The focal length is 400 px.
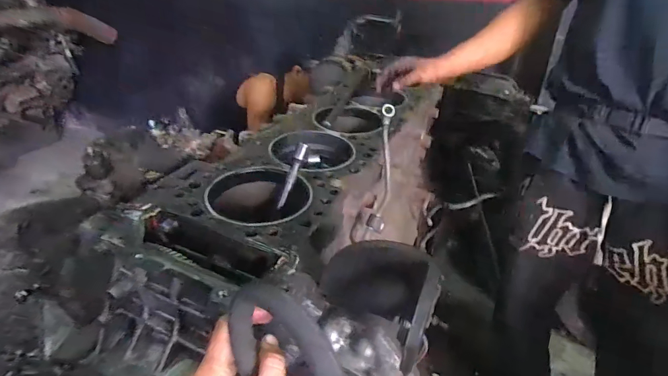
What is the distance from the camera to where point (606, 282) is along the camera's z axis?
101.6 cm

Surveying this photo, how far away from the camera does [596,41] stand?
0.662 m

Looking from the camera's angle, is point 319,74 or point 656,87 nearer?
point 656,87

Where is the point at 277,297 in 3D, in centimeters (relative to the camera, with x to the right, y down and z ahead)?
(-3.8, 7.3, 26.8)

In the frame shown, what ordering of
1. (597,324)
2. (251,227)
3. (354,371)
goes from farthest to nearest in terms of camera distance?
1. (597,324)
2. (251,227)
3. (354,371)

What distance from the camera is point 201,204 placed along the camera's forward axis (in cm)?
53.1

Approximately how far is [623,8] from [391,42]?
36.82 inches

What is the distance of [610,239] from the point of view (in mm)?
746

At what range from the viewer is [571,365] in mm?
1278

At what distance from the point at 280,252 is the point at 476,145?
96.1 cm

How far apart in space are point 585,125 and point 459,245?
993 mm

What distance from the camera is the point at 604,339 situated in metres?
1.001

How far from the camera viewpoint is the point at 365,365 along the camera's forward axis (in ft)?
1.321

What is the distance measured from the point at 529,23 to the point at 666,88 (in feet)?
1.005

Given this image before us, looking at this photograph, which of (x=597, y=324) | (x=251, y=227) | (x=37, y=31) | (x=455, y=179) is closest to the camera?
(x=251, y=227)

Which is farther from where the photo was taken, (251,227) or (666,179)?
(666,179)

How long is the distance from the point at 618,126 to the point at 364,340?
0.572 metres

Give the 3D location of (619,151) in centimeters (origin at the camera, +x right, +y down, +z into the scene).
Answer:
(47.9, -6.1, 66.9)

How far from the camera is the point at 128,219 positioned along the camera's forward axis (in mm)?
499

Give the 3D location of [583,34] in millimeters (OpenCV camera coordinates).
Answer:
(422, -260, 676)

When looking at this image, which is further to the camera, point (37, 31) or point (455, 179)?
point (37, 31)

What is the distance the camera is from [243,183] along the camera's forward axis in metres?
0.614

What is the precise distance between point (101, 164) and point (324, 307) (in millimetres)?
445
